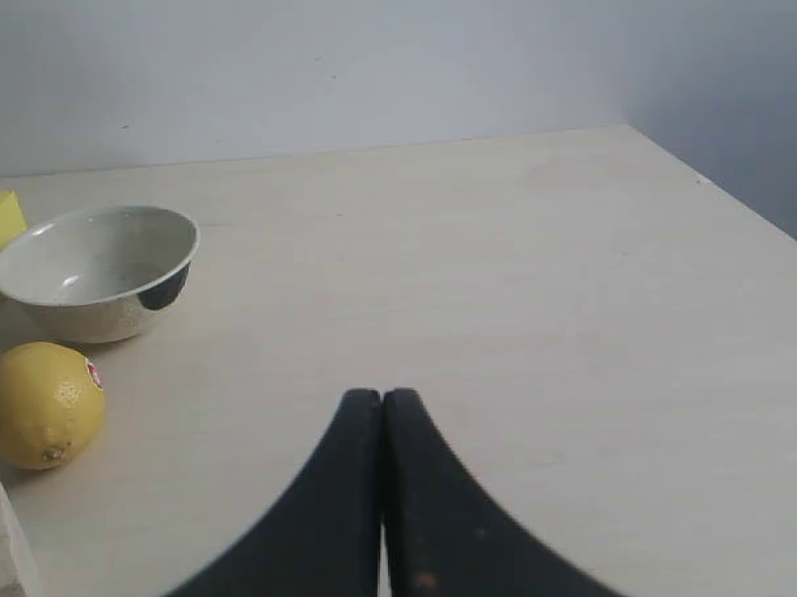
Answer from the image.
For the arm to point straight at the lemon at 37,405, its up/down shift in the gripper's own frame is 10.1 cm down.
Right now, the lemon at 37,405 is 25.4 cm from the gripper tips.
